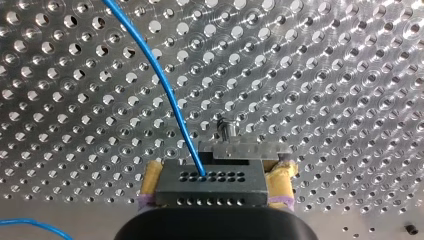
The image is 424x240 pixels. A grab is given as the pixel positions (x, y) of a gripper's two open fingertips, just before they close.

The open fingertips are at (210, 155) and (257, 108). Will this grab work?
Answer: Yes

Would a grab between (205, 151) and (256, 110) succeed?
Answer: Yes

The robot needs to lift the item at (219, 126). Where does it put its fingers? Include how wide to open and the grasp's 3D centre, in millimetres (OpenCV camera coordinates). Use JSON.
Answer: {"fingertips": [[213, 125], [249, 133]], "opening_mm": 32, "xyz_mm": [16, 1, 258]}

